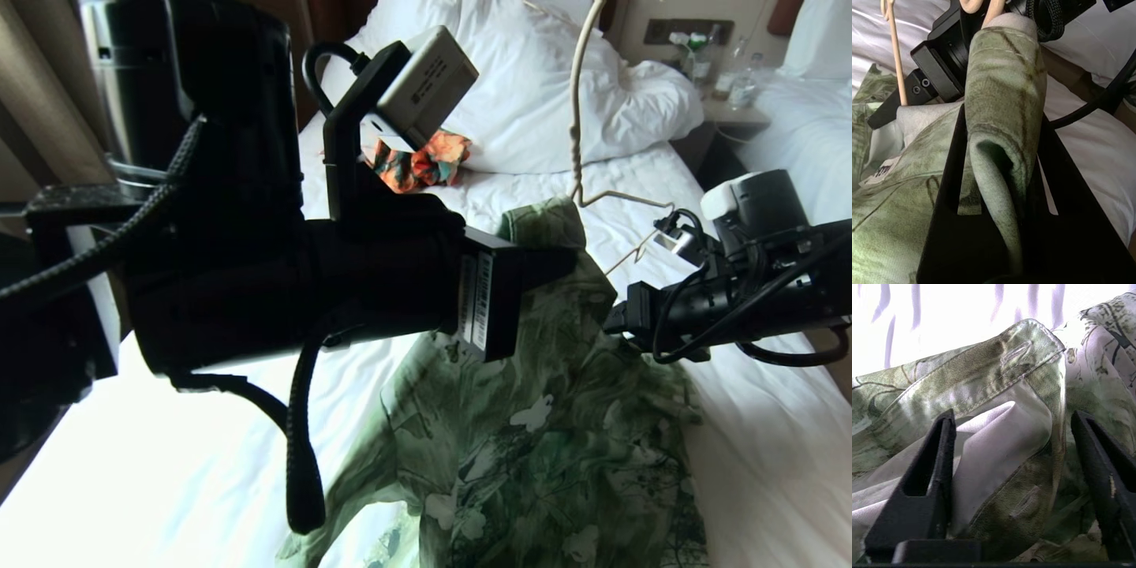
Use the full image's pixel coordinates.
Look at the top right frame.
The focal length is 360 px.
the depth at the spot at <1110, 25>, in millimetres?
About 1042 mm from the camera.

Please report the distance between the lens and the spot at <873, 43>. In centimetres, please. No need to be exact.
59 cm.

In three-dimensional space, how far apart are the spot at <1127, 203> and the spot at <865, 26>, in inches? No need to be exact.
That's roughly 21 in.

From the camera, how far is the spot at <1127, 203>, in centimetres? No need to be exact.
Roughly 59 cm from the viewpoint.

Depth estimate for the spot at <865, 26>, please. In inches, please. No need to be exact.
23 in, roughly.

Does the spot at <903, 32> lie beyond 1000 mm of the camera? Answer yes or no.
no

